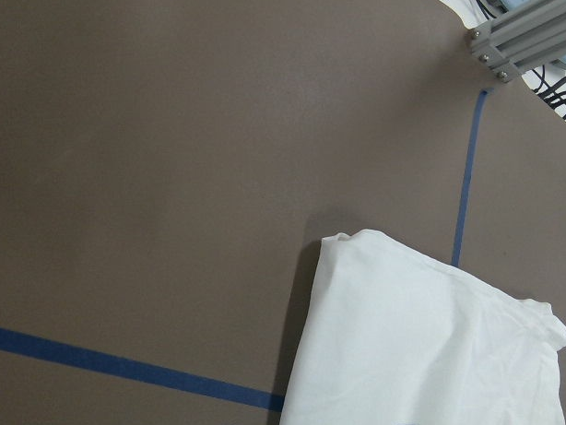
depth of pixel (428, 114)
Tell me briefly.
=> From the viewpoint of this photo, pixel (428, 114) is 40.2 centimeters away.
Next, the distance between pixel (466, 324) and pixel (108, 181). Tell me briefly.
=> The real-world distance between pixel (466, 324) and pixel (108, 181) is approximately 29.8 centimeters.
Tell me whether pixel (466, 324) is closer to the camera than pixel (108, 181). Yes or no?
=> No.
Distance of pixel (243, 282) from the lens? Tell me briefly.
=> In this image, the depth of pixel (243, 282) is roughly 28.1 centimeters.
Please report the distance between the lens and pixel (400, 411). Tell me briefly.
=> From where the picture was taken, pixel (400, 411) is about 32.2 centimeters away.
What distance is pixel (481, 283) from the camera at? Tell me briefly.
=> Relative to the camera, pixel (481, 283) sits at a depth of 37.6 centimeters.
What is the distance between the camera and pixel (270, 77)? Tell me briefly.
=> The range from the camera to pixel (270, 77) is 31.6 centimeters.
